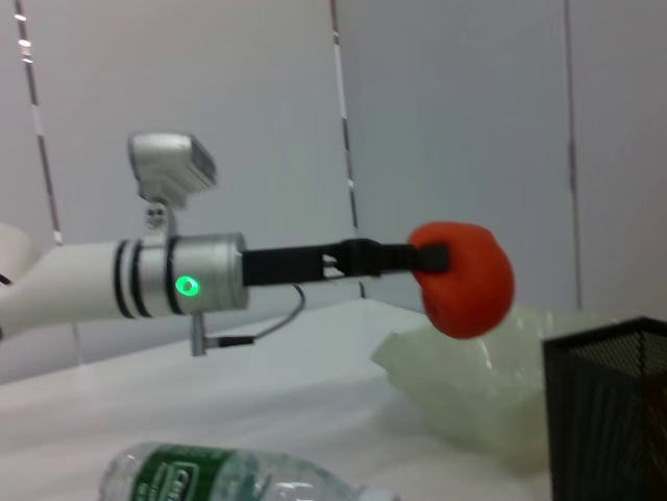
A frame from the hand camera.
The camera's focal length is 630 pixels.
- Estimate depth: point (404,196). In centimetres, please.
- 82.7 centimetres, roughly.
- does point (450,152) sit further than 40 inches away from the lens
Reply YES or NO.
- NO
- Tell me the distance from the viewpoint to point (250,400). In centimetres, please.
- Around 60.4 centimetres.
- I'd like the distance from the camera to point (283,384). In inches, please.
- The depth is 25.1 inches.
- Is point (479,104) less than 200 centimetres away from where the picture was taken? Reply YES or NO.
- YES
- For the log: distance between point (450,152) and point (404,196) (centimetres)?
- It comes to 11.3 centimetres.
